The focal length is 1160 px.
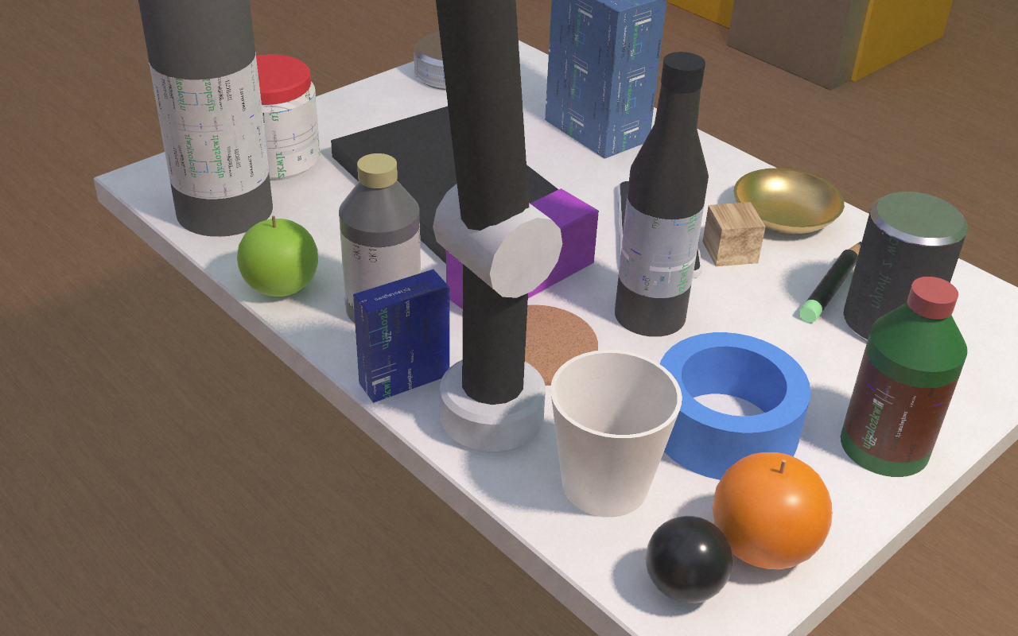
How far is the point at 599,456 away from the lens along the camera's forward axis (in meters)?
0.75

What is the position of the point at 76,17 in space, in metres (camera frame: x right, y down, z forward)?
(-1.065, -0.741, 2.867)

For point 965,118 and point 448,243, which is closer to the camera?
point 448,243

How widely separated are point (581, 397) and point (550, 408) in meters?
0.08

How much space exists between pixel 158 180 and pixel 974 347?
0.75 m

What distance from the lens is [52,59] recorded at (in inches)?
105.77

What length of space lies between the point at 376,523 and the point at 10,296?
2.720 ft

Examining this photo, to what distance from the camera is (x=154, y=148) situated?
2389 mm

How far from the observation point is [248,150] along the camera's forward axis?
1.01m

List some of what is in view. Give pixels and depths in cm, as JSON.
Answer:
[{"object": "ball", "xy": [689, 559], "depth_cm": 71.0}, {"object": "marker", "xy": [829, 285], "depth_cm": 99.1}]

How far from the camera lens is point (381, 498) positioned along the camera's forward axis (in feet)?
5.42

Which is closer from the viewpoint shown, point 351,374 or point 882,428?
point 882,428

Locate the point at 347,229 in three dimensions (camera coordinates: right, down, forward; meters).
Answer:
(-0.124, -0.068, 0.898)

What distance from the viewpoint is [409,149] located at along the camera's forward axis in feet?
3.73

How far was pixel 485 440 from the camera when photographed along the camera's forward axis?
0.83 meters

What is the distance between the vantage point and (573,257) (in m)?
1.00

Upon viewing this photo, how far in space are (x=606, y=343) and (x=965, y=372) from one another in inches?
11.29

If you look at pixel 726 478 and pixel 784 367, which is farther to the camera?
pixel 784 367
